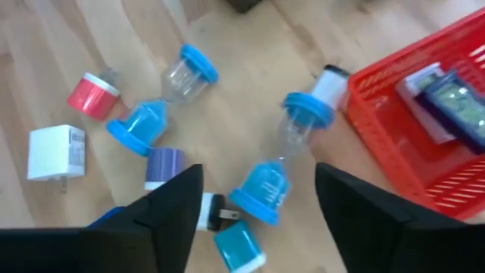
[request] Gripper fingertips — closer to the purple block located at <164, 164> or the white plug block located at <52, 152>?
[reply] the purple block
